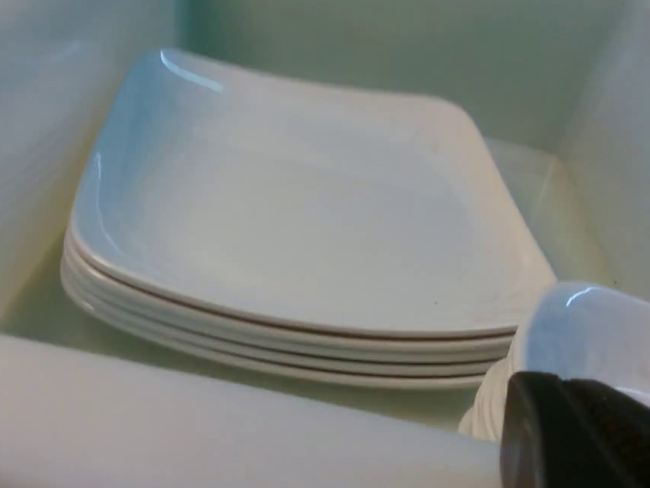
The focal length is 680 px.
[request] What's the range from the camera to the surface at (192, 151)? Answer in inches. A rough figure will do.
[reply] 16 in
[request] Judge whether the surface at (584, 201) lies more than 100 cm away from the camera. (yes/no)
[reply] no
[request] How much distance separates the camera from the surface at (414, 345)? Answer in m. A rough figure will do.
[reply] 0.30 m
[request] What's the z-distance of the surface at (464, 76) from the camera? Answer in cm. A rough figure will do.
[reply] 55 cm
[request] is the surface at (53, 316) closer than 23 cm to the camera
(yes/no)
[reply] no
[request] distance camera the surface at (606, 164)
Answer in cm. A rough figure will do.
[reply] 50 cm
